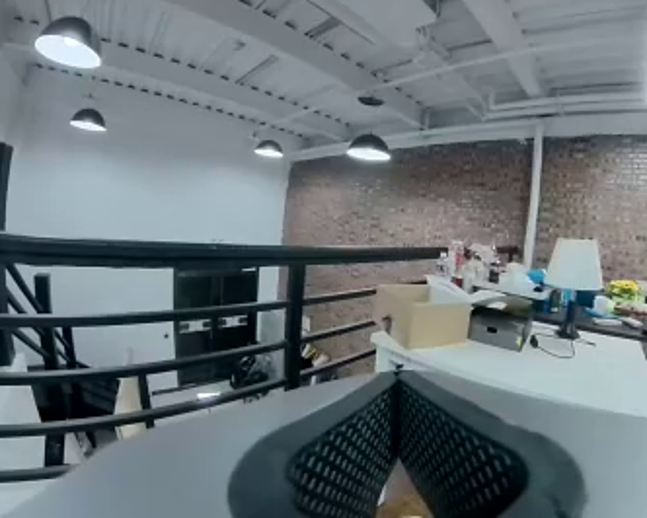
The spot at pixel (x=484, y=148): more than 7ft from the lens or not? Yes or no?
=> Yes.
Tell me how far into the scene the spot at pixel (x=644, y=125) sits, measured from the camera. Give it in feet.
=> 5.9
I'm trying to tell which is farther from the camera, the spot at pixel (x=525, y=374) or the spot at pixel (x=365, y=258).
=> spot at pixel (x=365, y=258)
